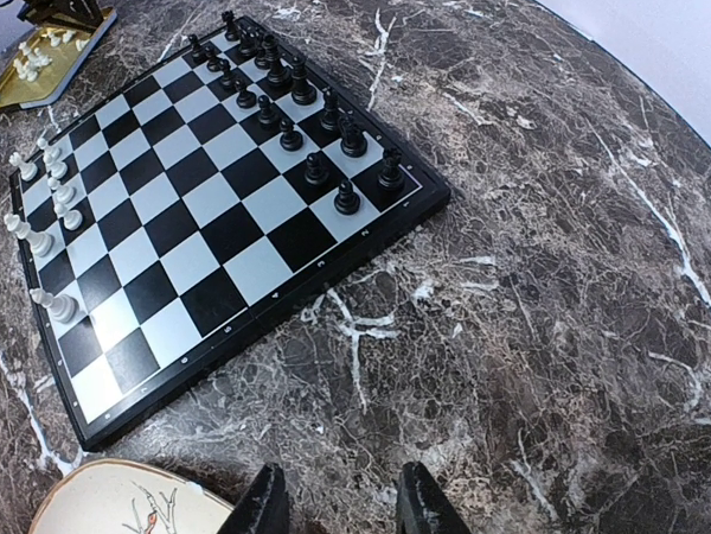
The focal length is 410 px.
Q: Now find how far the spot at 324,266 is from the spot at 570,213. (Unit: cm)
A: Approximately 17.4 centimeters.
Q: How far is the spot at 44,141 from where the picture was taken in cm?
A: Approximately 26.9 centimeters.
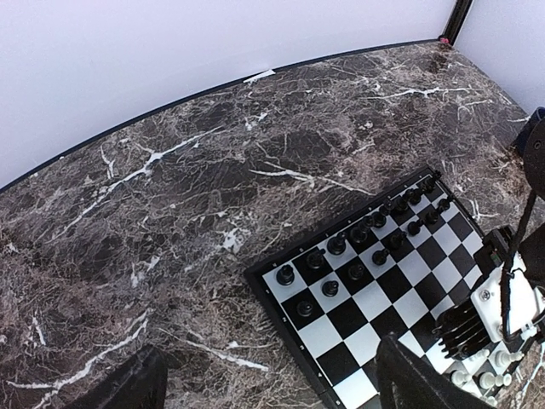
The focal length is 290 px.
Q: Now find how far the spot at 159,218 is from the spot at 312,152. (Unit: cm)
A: Approximately 21.1 centimeters.
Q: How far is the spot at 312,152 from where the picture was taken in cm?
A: Approximately 37.8 centimeters.
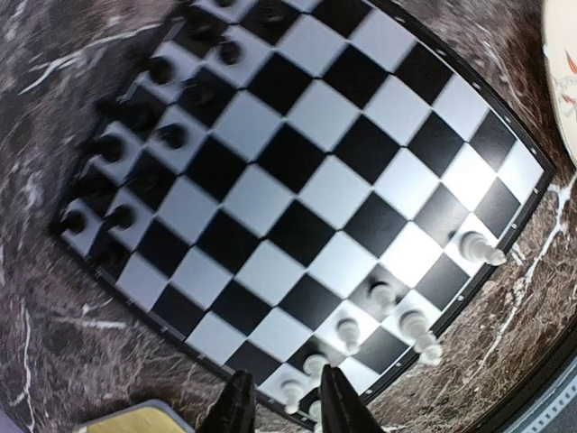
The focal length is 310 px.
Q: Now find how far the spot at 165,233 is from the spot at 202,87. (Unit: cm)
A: Approximately 9.3 centimeters.
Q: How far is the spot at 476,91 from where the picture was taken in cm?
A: Approximately 16.0 centimeters.
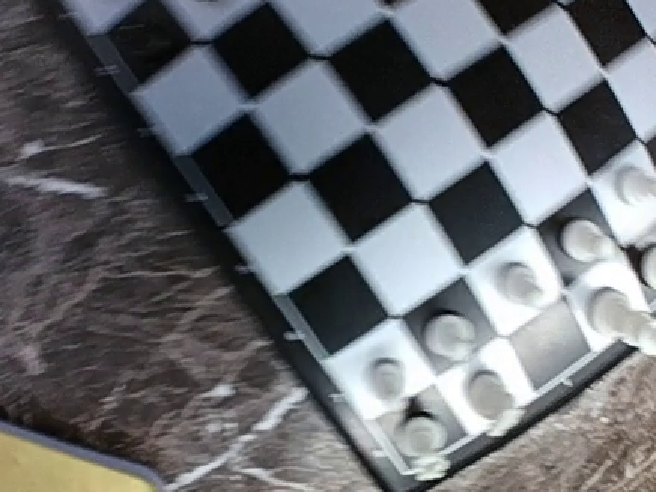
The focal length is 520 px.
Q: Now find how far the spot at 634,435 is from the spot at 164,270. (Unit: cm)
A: Approximately 24.2 centimeters.
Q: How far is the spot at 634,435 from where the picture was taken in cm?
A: Approximately 22.0 centimeters.
